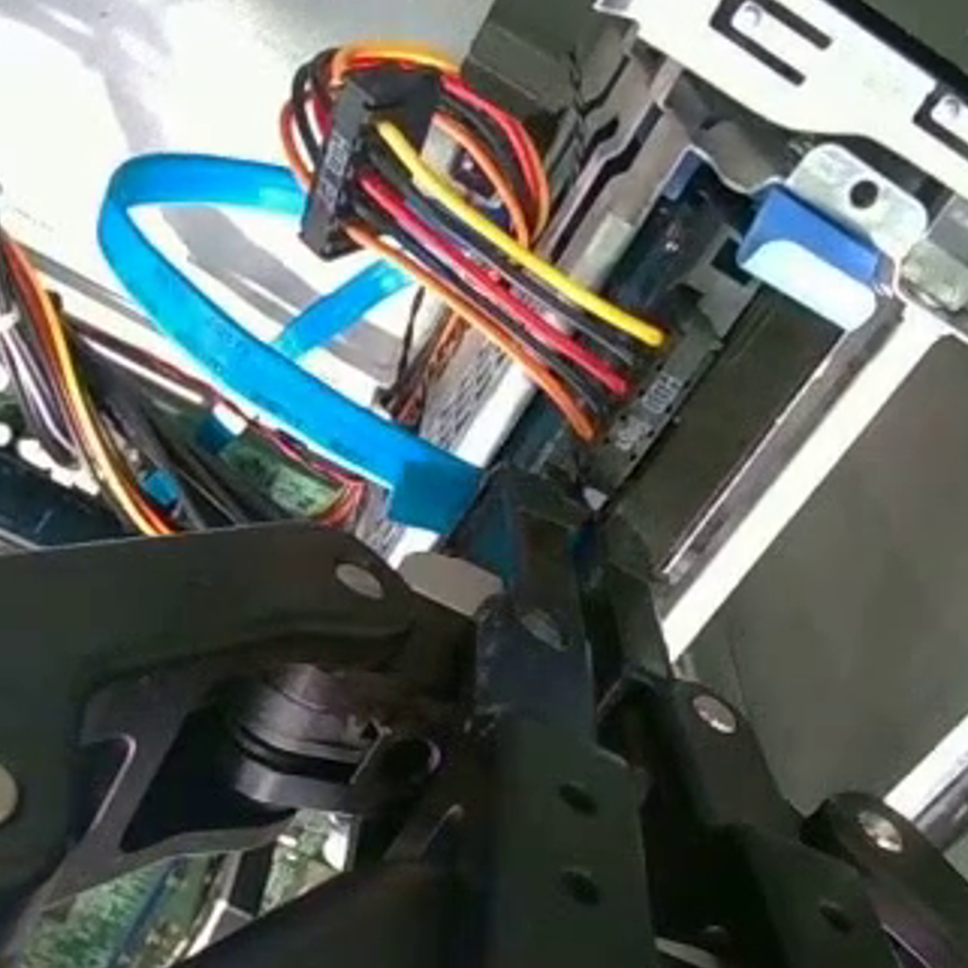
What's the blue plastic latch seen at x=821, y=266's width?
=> Approximately 1 centimeter
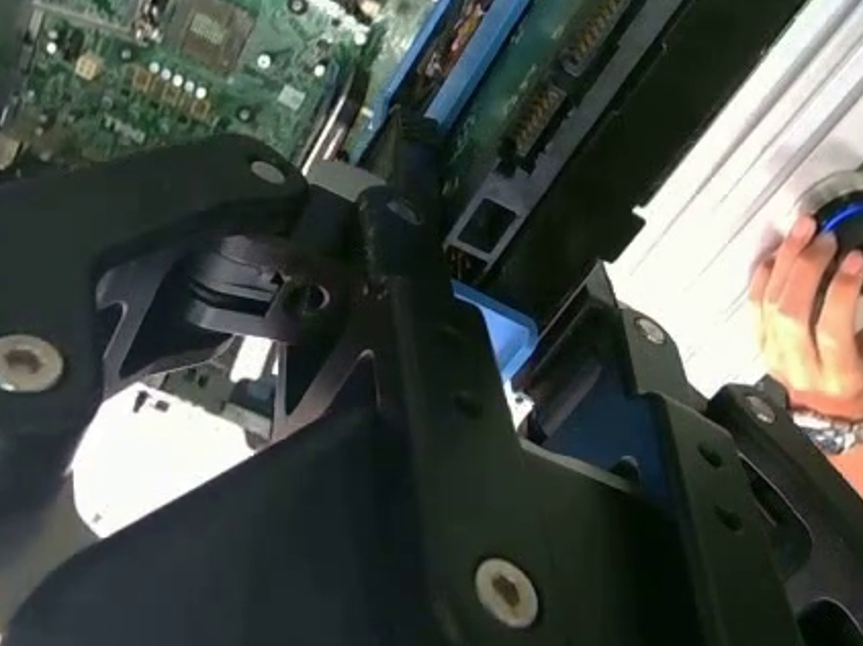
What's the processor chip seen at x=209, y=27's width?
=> Approximately 4 centimeters
